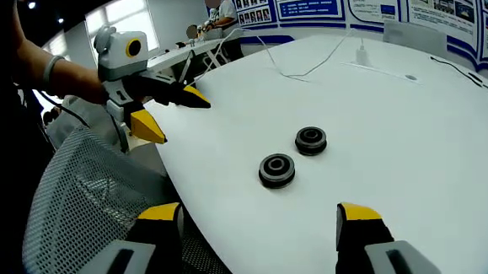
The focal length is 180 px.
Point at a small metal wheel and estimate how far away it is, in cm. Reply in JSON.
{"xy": [277, 171], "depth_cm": 19.9}
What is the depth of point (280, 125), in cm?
30.9
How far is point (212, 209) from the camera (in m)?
0.191
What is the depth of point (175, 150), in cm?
30.4
